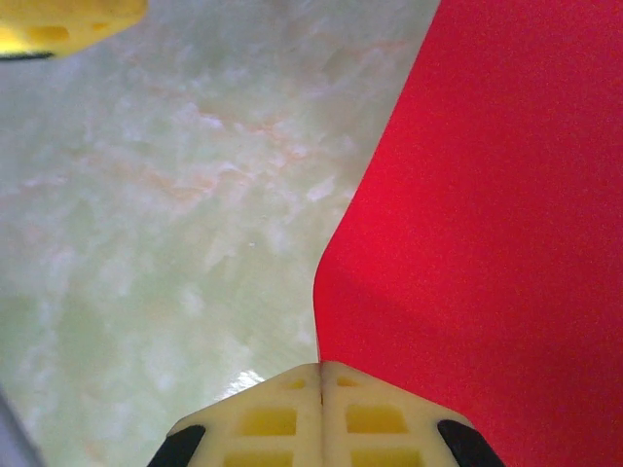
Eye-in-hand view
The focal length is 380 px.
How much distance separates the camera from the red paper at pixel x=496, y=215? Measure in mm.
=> about 109 millimetres
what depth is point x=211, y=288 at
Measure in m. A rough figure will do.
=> about 0.18 metres
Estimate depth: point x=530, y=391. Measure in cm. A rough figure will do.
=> about 10 centimetres
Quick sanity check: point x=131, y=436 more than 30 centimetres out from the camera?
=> nope
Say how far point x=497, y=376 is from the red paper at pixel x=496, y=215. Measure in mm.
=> about 44 millimetres
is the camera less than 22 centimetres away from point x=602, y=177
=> yep
